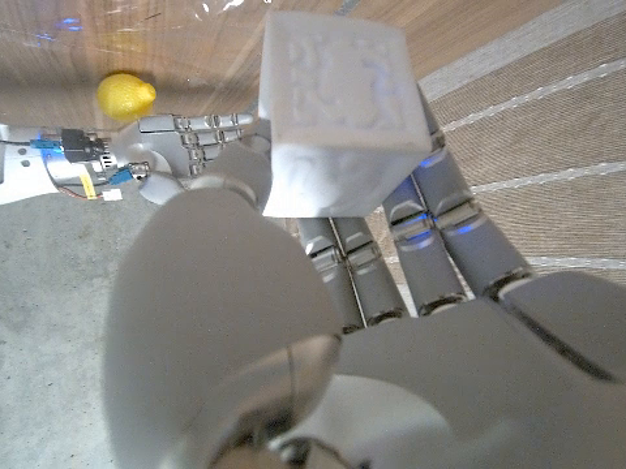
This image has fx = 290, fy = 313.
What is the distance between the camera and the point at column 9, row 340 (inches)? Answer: 28.2
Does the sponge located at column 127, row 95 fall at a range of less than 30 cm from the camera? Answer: no
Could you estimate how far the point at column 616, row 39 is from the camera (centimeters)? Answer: 34.3
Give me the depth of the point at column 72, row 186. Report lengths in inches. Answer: 13.4
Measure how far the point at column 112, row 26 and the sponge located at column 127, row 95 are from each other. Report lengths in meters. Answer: 0.097
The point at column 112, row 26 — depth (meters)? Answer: 0.309
